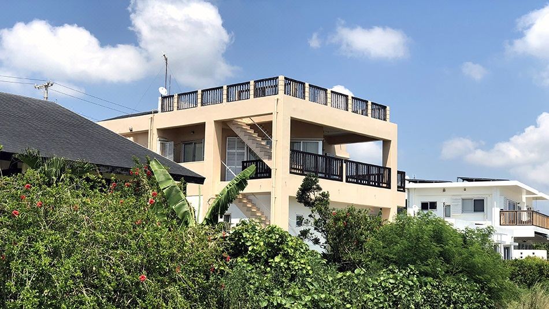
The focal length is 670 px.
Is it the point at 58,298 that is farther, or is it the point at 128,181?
the point at 128,181

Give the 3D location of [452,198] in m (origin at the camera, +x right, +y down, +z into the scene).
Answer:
(11.58, 2.83, 43.81)

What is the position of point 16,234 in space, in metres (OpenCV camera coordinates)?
(-3.32, 1.02, 8.68)

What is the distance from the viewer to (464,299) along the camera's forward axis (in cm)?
1466

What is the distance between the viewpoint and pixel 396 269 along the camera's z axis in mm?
13844

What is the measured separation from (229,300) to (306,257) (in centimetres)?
235

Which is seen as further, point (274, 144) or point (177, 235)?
point (274, 144)

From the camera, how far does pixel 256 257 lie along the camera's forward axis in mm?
12555

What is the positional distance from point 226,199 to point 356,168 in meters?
15.7

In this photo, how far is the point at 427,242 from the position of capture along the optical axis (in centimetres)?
1492

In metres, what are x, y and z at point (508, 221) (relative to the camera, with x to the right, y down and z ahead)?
(14.92, 4.30, 43.03)

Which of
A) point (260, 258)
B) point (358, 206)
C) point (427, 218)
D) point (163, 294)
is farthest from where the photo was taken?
point (358, 206)

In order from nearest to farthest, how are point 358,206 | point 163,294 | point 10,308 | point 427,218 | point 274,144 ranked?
1. point 10,308
2. point 163,294
3. point 427,218
4. point 274,144
5. point 358,206

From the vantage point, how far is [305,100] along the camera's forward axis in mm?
26422

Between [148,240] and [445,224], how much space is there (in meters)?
8.49

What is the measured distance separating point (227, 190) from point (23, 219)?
19.2 ft

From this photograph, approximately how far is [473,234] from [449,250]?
168 cm

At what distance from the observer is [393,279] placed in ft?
44.1

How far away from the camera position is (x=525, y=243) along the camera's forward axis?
48.2m

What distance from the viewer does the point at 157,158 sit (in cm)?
1892

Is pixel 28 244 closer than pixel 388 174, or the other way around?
pixel 28 244

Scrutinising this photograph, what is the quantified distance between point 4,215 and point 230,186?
6081mm

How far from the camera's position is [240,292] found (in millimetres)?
11133
